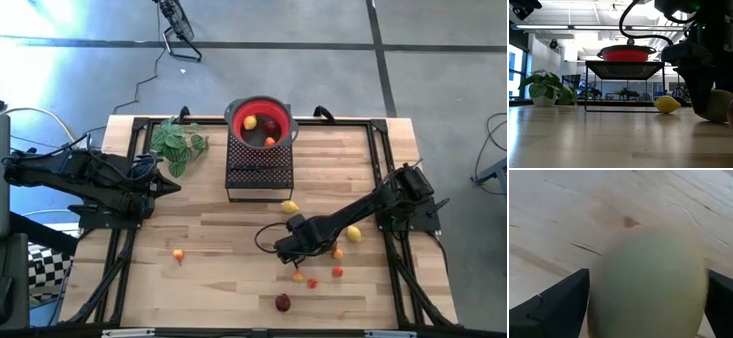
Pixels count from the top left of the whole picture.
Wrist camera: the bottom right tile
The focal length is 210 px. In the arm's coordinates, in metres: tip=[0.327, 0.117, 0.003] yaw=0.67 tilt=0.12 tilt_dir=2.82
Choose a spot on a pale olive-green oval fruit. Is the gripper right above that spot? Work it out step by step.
Pale olive-green oval fruit: at (648, 291)
Where the gripper would land: (647, 274)
Offset right in the picture ~ 0.000 m
Offset up in the picture ~ 0.004 m
Picture right, in the arm's axes = (cos(yaw), sin(yaw)) = (cos(0.67), sin(0.67)) = (0.784, 0.621)
Picture up, in the arm's axes = (-sin(yaw), cos(yaw)) = (-0.621, 0.784)
Move = offset right * picture right + offset up * picture up = 0.000 * (0.784, 0.621) + 0.004 * (-0.621, 0.784) = (-0.002, 0.003) m
Target = tip + move = (0.327, 0.117) + (-0.002, 0.003) = (0.325, 0.120) m
Length of the move = sqrt((-0.002)**2 + 0.003**2) = 0.004 m
Lined up (within 0.02 m)? 0.004 < 0.02, so yes
